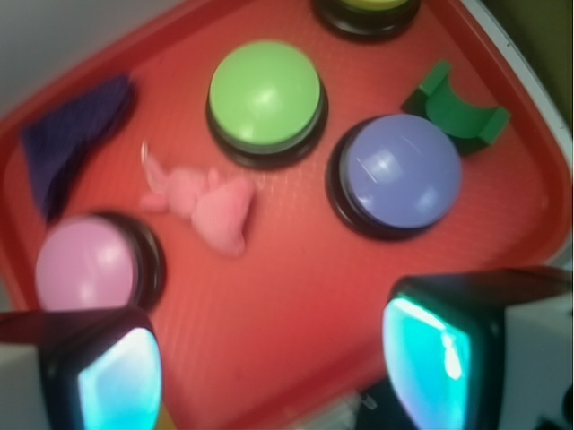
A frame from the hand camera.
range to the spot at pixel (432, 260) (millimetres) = 208
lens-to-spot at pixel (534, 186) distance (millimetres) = 212
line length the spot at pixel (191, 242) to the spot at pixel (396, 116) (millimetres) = 163
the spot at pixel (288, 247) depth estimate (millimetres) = 212
